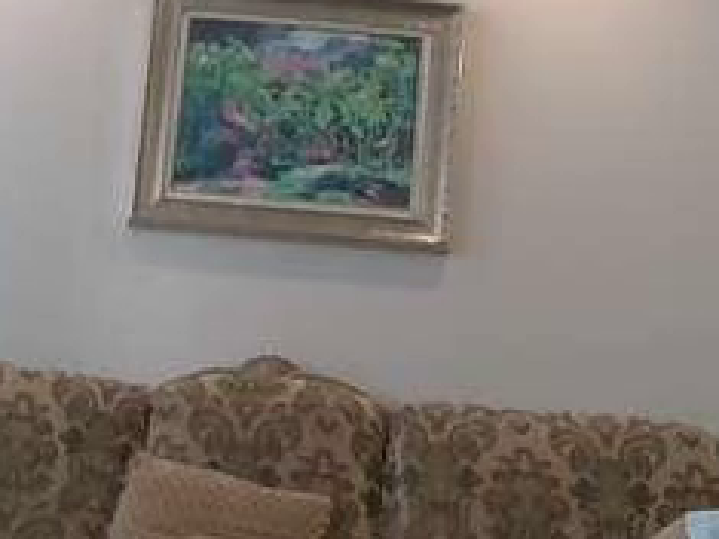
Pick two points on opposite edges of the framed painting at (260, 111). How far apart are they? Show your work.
Real size ≈ 76.9 cm
Edge pixels: (148, 102), (450, 127)
Size in the image = √((450 − 148)² + (127 − 102)²) = 303 px
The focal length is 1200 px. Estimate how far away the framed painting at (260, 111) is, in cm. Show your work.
Distance from the camera = focal length × real size / size in the image = 1200 × 76.9 / 303 = 304.6 cm
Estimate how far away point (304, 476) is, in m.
2.60
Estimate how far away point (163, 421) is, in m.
2.67
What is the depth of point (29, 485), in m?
2.58
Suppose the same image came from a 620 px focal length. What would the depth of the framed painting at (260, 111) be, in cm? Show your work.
Distance from the camera = focal length × real size / size in the image = 620 × 76.9 / 303 = 157.4 cm
